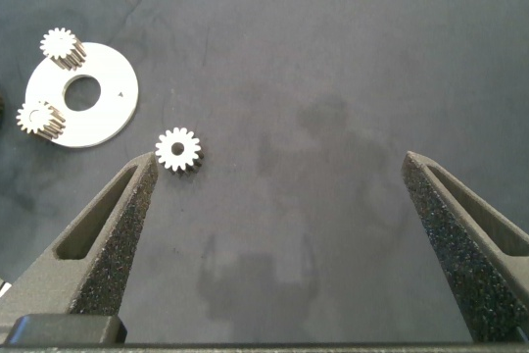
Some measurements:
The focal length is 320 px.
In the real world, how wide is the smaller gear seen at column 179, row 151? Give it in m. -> Approximately 0.049 m.
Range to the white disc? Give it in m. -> The white disc sits about 0.382 m away.
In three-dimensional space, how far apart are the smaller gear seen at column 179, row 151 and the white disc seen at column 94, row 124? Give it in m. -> Close to 0.110 m.
